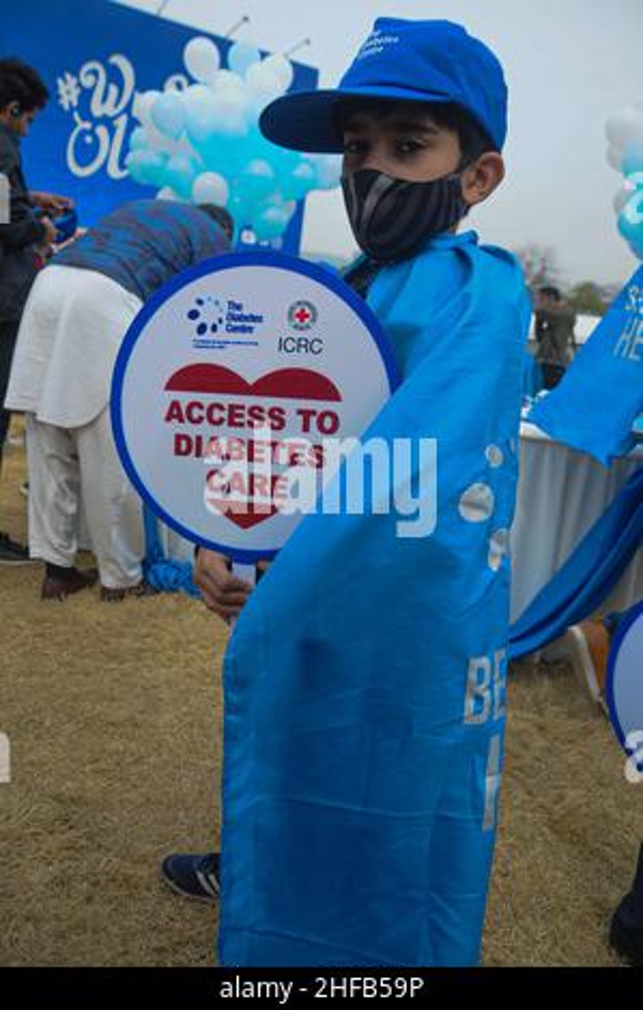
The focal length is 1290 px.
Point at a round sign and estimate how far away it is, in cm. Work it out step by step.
Position in the image: (244, 396)
Opposite edges: (173, 527), (317, 267)
Size in the image = sqrt((317 - 173)**2 + (527 - 267)**2) = 297 px
Actual size ~ 33.2 cm
Depth = focal length * actual size / size in the image = 1290 * 33.2 / 297 = 144.2 cm
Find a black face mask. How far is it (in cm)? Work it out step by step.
Position in the image: (401, 211)
Opposite edges: (349, 215), (467, 207)
Size in the image = sqrt((467 - 349)**2 + (215 - 207)**2) = 118 px
Actual size ~ 13.4 cm
Depth = focal length * actual size / size in the image = 1290 * 13.4 / 118 = 146.5 cm
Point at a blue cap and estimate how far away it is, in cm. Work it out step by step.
Position in the image: (398, 80)
Opposite edges: (261, 117), (497, 61)
Size in the image = sqrt((497 - 261)**2 + (117 - 61)**2) = 243 px
Actual size ~ 26.8 cm
Depth = focal length * actual size / size in the image = 1290 * 26.8 / 243 = 142.3 cm
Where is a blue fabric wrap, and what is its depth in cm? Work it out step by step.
Position in the image: (381, 665)
Opposite edges: (323, 961), (472, 233)
Size in the image = sqrt((472 - 323)**2 + (961 - 233)**2) = 743 px
Actual size ~ 77.6 cm
Depth = focal length * actual size / size in the image = 1290 * 77.6 / 743 = 134.7 cm
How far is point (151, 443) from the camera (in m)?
1.462
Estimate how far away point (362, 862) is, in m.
1.357
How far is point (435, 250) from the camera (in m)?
1.449
